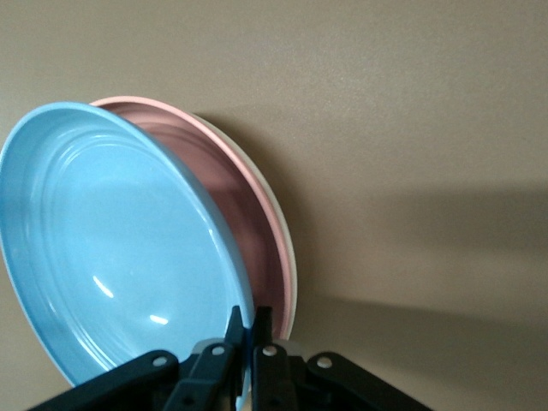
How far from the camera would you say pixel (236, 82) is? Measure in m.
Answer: 0.200 metres
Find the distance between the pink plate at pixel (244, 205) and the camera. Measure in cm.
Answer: 18.1 centimetres
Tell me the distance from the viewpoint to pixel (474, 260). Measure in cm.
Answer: 16.2 centimetres
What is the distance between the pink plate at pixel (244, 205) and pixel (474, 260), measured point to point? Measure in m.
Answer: 0.120 metres
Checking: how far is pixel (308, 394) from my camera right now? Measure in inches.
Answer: 4.2 inches
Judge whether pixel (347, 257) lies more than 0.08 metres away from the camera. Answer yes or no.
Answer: Yes
